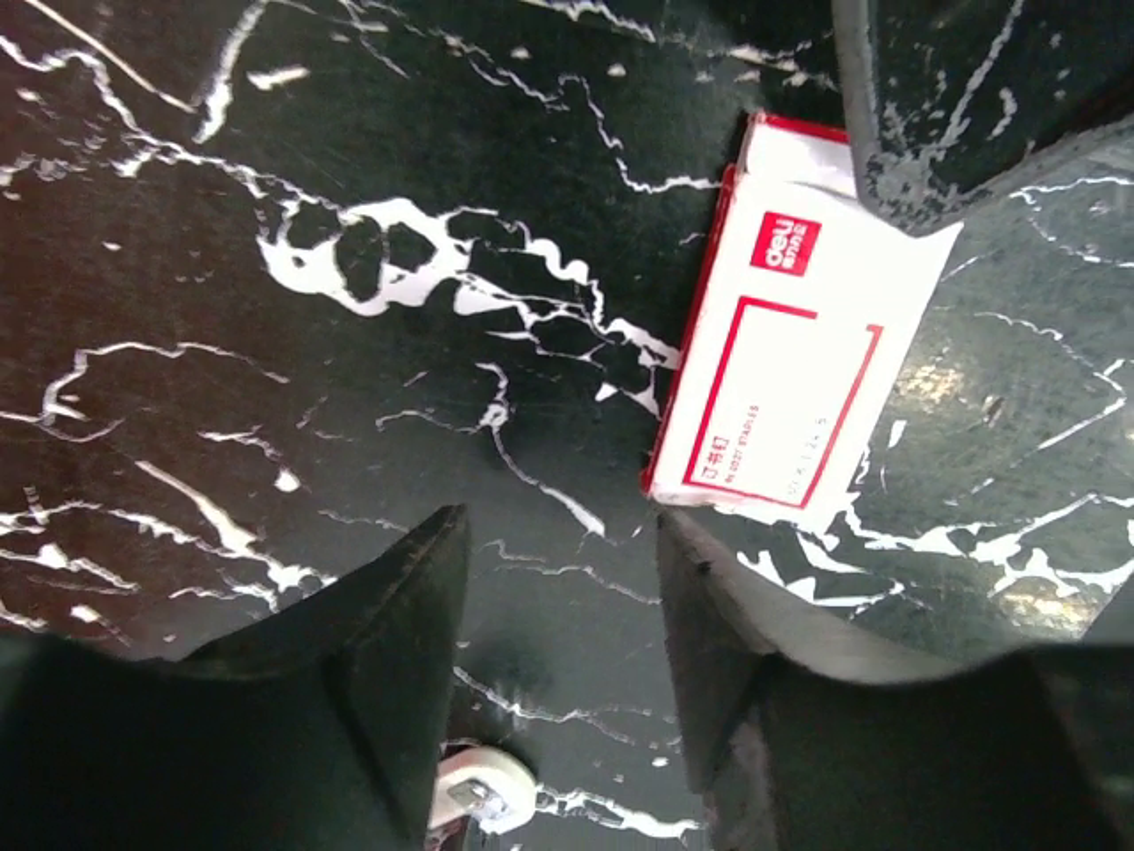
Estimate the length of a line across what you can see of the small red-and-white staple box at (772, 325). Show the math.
Actual size ≈ 4.0 cm
Edges: (697, 294), (894, 377)
Size in the image = √((894 - 697)² + (377 - 294)²) = 214 px
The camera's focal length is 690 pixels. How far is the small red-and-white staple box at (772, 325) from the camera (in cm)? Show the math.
Distance from the camera = focal length × actual size / size in the image = 690 × 4.0 / 214 = 12.9 cm
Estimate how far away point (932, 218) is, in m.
0.096
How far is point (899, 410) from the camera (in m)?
0.143
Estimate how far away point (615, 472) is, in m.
0.159
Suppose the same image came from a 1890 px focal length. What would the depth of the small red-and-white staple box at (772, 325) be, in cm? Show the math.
Distance from the camera = focal length × actual size / size in the image = 1890 × 4.0 / 214 = 35.3 cm
